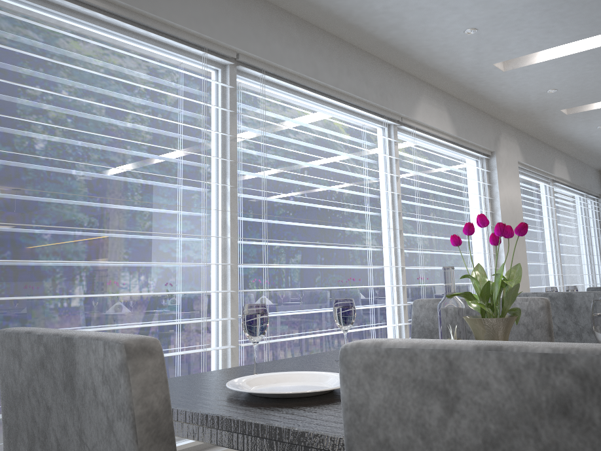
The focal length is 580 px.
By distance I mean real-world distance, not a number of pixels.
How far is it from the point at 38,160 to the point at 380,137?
2741 mm

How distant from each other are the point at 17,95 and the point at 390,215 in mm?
2842

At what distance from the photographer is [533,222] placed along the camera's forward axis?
701 centimetres

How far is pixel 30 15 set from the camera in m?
2.46

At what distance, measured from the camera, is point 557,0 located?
3452mm

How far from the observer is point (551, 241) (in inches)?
293

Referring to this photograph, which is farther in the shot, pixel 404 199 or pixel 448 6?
pixel 404 199

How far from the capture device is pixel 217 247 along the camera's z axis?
3.15 m

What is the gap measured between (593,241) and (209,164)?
7.75 metres

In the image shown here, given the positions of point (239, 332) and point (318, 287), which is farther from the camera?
point (318, 287)

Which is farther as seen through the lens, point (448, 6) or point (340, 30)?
point (340, 30)

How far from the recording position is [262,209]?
3.44 m

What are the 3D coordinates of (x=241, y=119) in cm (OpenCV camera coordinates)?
(-34, -62, 337)

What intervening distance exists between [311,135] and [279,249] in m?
0.85

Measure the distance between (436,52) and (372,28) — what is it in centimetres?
68

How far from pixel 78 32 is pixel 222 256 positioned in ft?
4.31

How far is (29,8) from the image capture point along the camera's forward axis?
2454 mm

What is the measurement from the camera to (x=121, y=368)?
22.1 inches

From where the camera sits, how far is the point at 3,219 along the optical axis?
91.4 inches

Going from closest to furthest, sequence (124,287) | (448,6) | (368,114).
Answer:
1. (124,287)
2. (448,6)
3. (368,114)

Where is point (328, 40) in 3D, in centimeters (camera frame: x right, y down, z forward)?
(19, -124, 382)

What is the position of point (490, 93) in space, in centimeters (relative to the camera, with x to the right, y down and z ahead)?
(174, -121, 519)

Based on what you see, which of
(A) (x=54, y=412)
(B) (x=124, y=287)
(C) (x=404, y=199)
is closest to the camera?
(A) (x=54, y=412)
